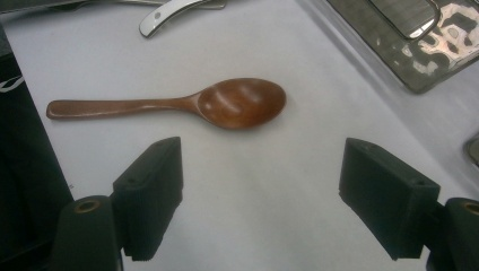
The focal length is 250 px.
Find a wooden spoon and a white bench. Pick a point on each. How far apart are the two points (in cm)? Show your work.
Wooden spoon: at (237, 102), depth ~ 17.8 cm
White bench: at (338, 102), depth ~ 20.0 cm
Gap across the image ~ 8.2 cm
Depth gap = 20.0 - 17.8 = 2.2 cm
Total distance = sqrt(gap across the image**2 + depth gap**2) = sqrt(8.2**2 + 2.2**2) = 8.5 cm
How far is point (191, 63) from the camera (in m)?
0.208
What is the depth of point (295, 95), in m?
0.201
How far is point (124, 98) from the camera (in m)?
0.199
